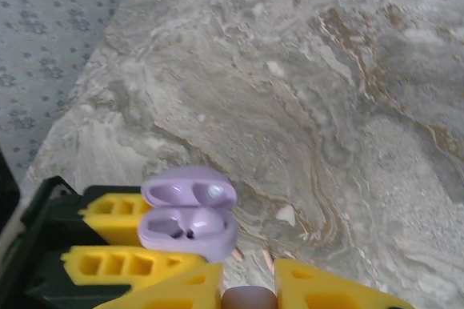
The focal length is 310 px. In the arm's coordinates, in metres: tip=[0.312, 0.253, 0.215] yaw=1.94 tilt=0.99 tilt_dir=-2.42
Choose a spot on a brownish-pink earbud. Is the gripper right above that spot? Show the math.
Brownish-pink earbud: pixel (250, 306)
Spot straight below the gripper: (248, 275)
Error right in the picture ≈ 0.003 m
Error up in the picture ≈ -0.009 m
Picture right, in the arm's axes = (cos(yaw), sin(yaw)) = (cos(1.94), sin(1.94)) = (-0.361, 0.933)
Picture up, in the arm's axes = (-sin(yaw), cos(yaw)) = (-0.933, -0.361)
Move = error right · picture right + error up · picture up = 0.003 · (-0.361, 0.933) + (-0.009) · (-0.933, -0.361) = (0.007, 0.006) m
New position = tip + move = (0.312, 0.253) + (0.007, 0.006) = (0.319, 0.259) m
Distance to move = √(0.007² + 0.006²) = 0.009 m
Lined up (within 0.02 m)? 0.009 < 0.02, so yes
